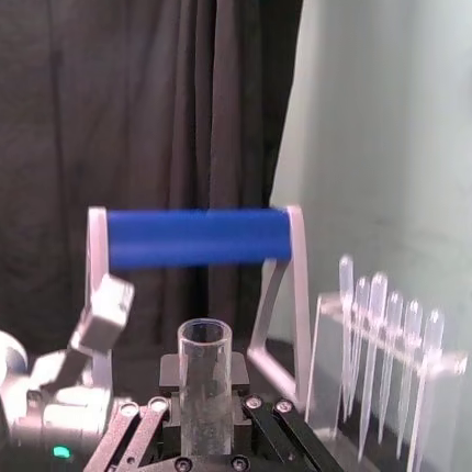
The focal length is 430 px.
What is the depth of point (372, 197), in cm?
100.3
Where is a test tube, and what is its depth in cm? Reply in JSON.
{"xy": [205, 438], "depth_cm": 14.0}
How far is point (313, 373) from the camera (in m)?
0.53
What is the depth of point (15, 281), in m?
1.26
